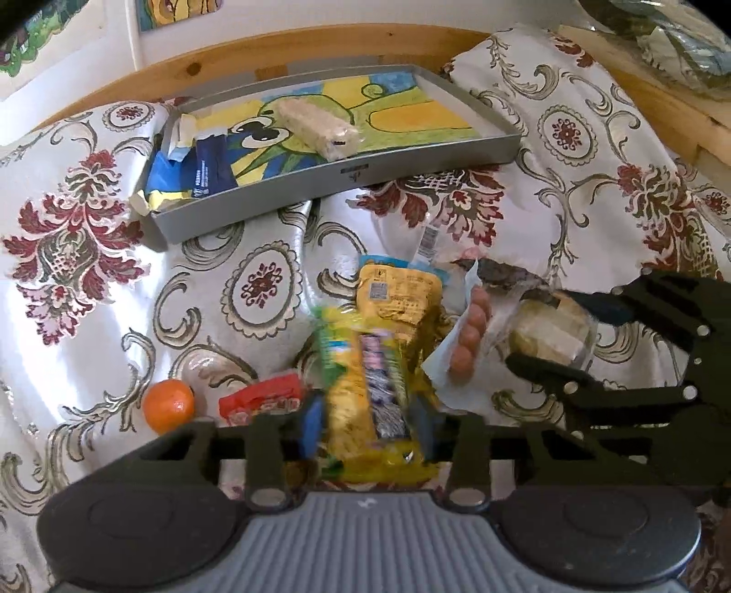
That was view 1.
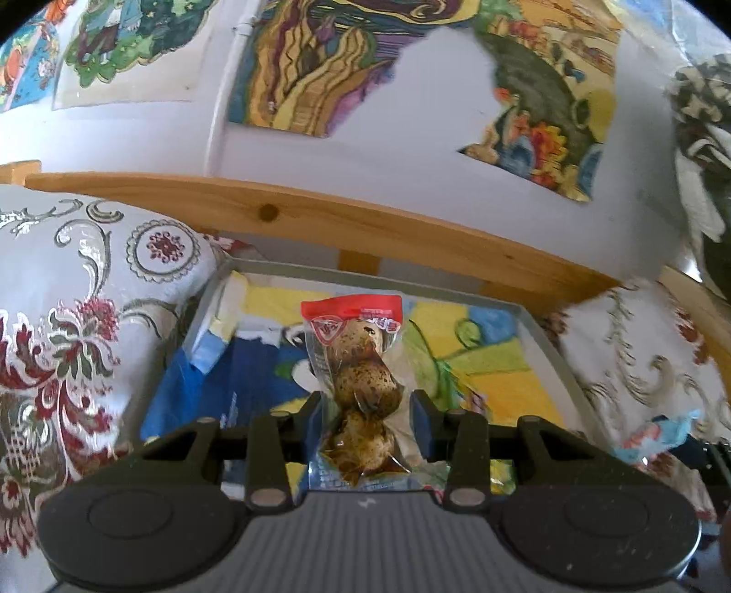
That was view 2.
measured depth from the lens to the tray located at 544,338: 14 in
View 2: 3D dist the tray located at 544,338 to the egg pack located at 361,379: 11 in
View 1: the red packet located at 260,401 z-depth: 8 in
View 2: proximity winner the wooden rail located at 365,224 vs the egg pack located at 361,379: the egg pack
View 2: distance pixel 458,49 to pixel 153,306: 18 in
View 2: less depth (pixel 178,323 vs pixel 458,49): pixel 178,323
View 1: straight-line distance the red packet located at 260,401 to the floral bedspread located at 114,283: 6 in
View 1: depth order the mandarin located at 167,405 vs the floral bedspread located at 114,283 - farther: the floral bedspread
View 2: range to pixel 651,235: 19 in
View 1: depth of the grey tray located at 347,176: 10 in
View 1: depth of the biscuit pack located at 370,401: 6 in
